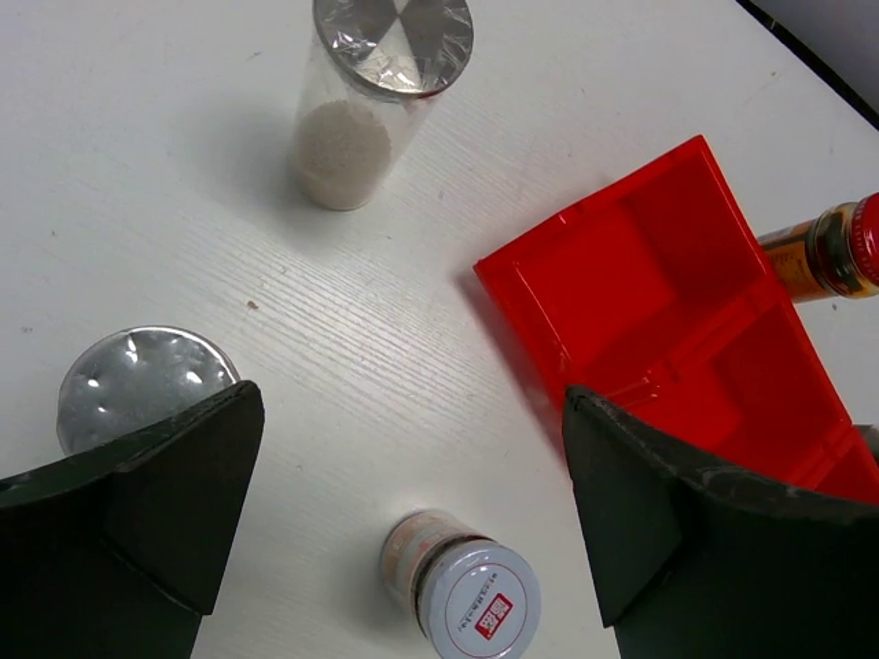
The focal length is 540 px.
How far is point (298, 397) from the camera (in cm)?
33.7
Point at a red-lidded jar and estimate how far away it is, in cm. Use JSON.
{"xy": [822, 257], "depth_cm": 36.0}
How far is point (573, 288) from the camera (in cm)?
41.1
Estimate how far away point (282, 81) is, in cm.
35.8
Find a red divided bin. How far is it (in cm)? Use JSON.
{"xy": [642, 295], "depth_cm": 43.2}
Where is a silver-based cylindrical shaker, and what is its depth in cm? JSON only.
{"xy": [386, 55], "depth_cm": 21.8}
